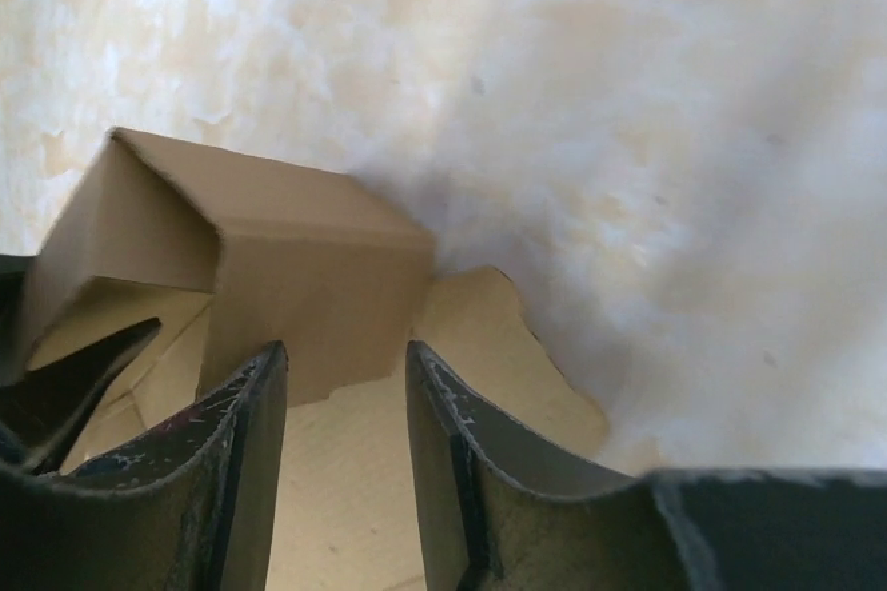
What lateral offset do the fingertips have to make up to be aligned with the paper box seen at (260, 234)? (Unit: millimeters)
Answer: left 20 millimeters
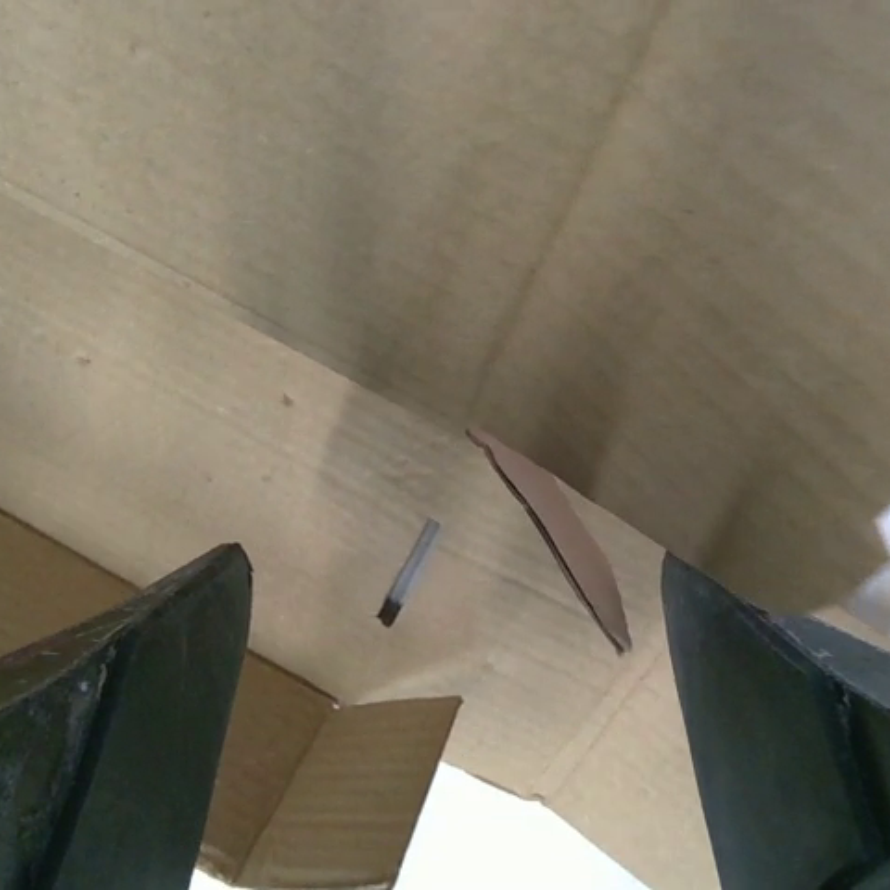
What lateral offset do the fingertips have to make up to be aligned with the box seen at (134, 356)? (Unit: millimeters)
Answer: left 72 millimeters
